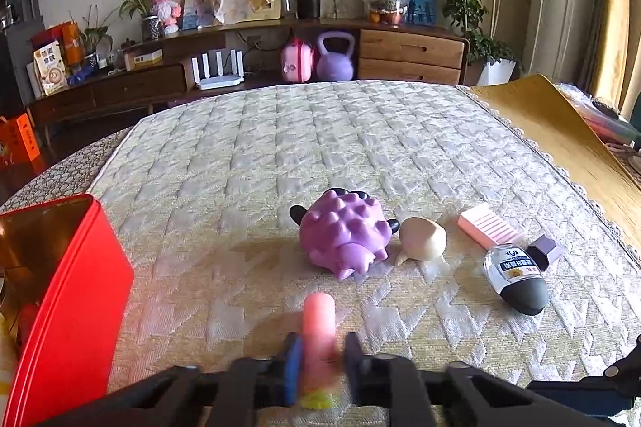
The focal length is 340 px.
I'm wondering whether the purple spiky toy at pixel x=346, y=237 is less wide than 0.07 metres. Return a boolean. true
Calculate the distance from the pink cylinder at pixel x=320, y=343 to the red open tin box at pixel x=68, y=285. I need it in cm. about 12.2 centimetres
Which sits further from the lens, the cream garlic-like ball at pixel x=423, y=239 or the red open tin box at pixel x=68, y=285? the cream garlic-like ball
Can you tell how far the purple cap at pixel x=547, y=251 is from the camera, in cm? about 19.9 centimetres
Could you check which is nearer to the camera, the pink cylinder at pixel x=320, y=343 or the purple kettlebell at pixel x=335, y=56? the pink cylinder
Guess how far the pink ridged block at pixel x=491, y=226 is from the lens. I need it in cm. about 23.0 centimetres
